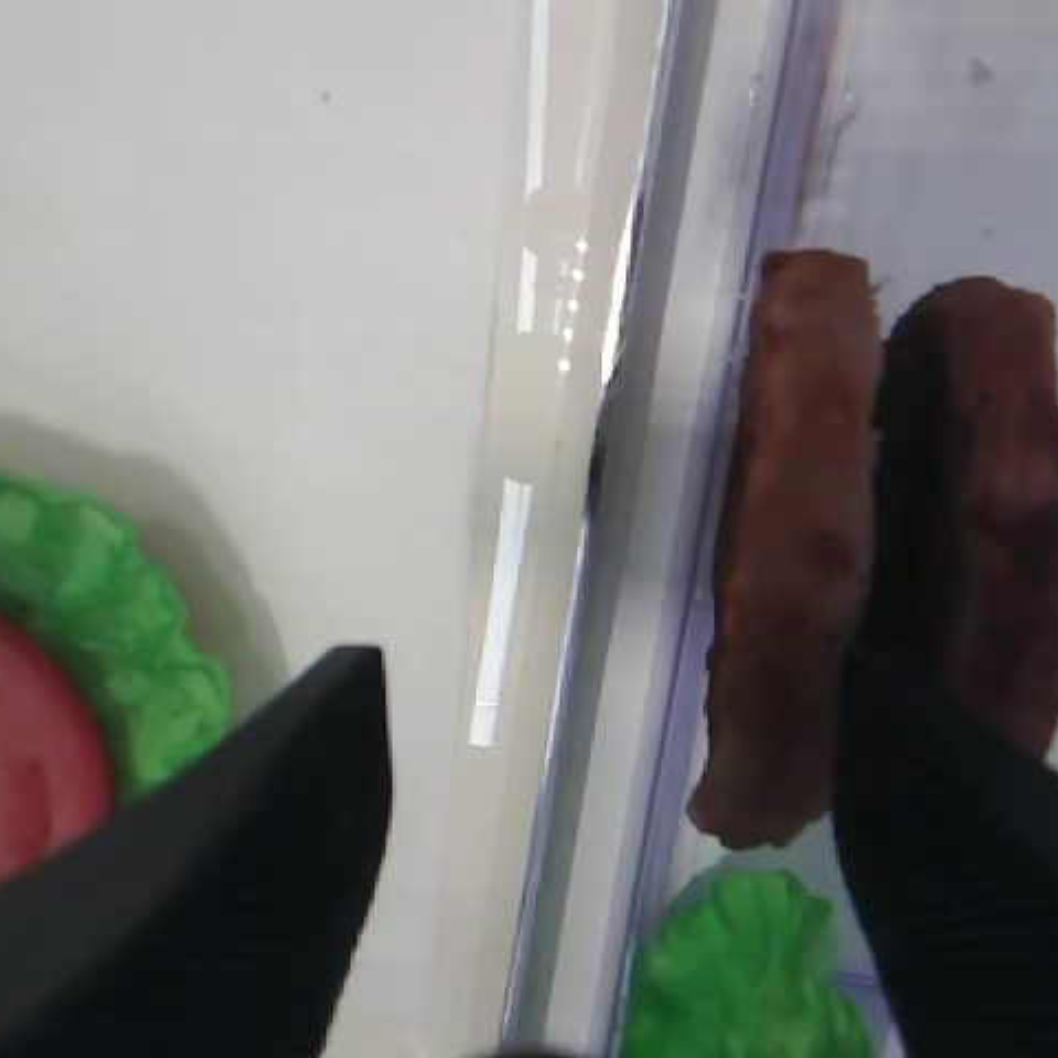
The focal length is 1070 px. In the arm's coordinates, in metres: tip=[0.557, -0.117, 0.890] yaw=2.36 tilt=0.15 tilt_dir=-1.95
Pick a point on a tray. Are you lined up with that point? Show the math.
Tray: at (545, 444)
Where the gripper would land: (637, 496)
Offset right in the image ≈ -0.019 m
Offset up in the image ≈ 0.011 m
Image right, in the arm's axes = (cos(yaw), sin(yaw)) = (cos(2.36), sin(2.36)) = (-0.710, 0.704)
Image up, in the arm's axes = (-sin(yaw), cos(yaw)) = (-0.704, -0.710)
Move = offset right * image right + offset up * image up = -0.019 * (-0.710, 0.704) + 0.011 * (-0.704, -0.710) = (0.006, -0.021) m
New position = tip + move = (0.557, -0.117) + (0.006, -0.021) = (0.563, -0.138) m
Distance to move = sqrt(0.006^2 + (-0.021)^2) = 0.022 m
Lined up (within 0.02 m)? 0.022 >= 0.02, so no
